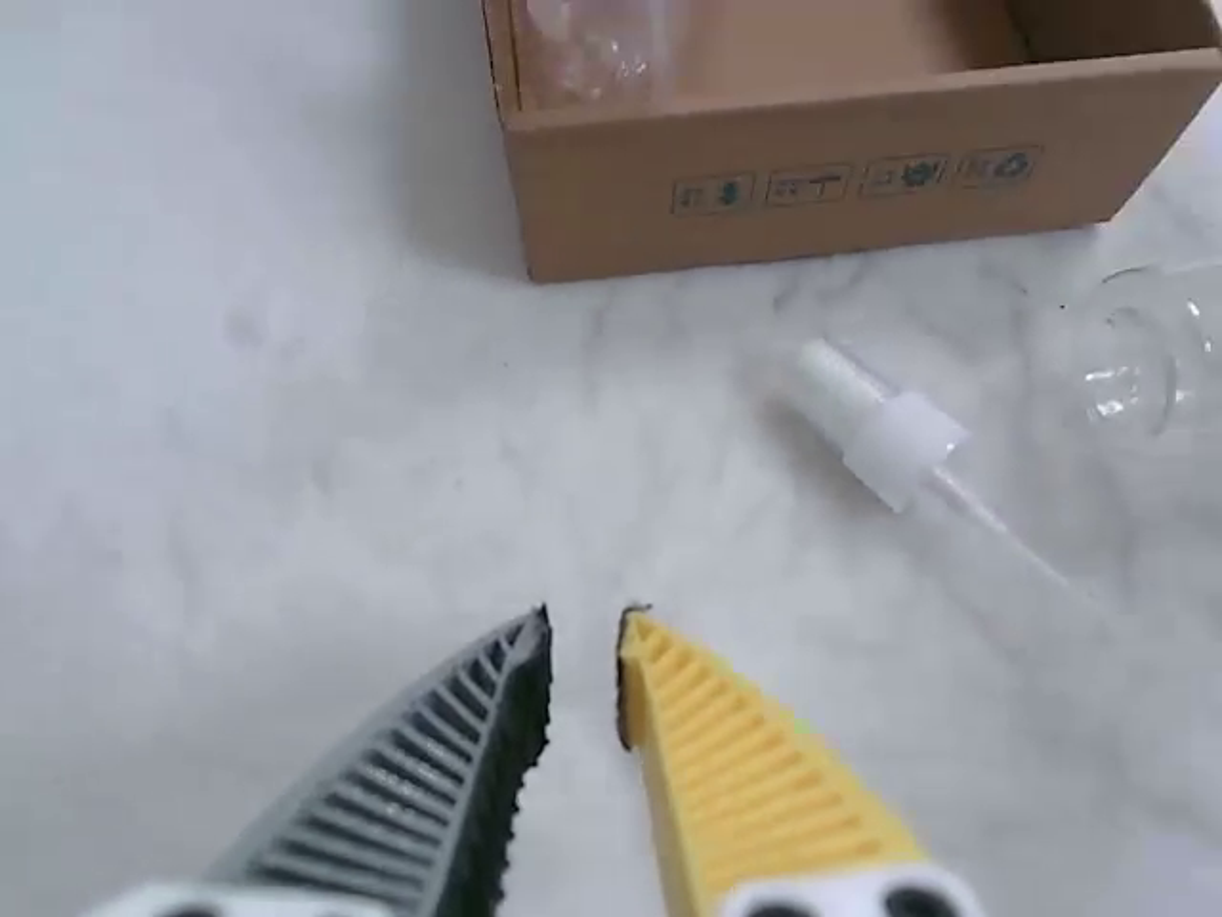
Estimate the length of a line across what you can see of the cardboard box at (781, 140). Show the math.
True size: about 15.7 cm
Opposite edges: (505, 140), (1175, 140)
Apparent size = 1175 - 505 = 670 px
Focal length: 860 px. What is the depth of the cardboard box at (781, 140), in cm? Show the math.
Depth = focal length * true size / apparent size = 860 * 15.7 / 670 = 20.2 cm
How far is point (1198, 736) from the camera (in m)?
0.178
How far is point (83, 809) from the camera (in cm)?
17.1
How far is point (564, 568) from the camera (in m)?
0.191
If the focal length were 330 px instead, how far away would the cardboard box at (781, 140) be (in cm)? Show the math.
Depth = focal length * true size / apparent size = 330 * 15.7 / 670 = 7.7 cm
